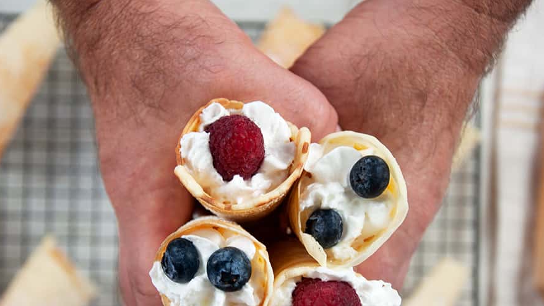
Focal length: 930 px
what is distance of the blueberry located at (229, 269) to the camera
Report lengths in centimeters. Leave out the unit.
28
